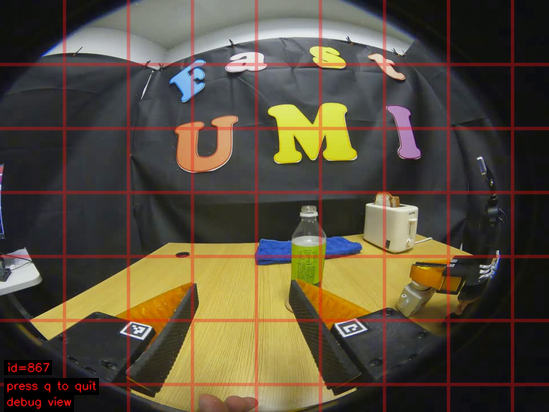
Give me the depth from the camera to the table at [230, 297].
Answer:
305 millimeters
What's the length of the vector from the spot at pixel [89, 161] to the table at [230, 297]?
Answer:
815 millimeters
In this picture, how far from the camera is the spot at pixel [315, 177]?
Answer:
652 millimeters
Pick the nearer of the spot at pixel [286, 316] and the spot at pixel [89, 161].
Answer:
the spot at pixel [286, 316]
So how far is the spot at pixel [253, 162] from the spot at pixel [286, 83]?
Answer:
450 millimeters
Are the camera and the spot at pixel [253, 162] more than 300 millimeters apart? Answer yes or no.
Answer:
yes
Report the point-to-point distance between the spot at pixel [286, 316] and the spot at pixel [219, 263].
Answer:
277 millimeters
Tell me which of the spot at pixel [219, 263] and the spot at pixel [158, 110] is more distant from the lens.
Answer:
the spot at pixel [158, 110]
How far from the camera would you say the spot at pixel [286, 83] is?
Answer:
632 millimeters
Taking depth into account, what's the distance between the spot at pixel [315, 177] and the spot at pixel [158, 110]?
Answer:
827 millimeters
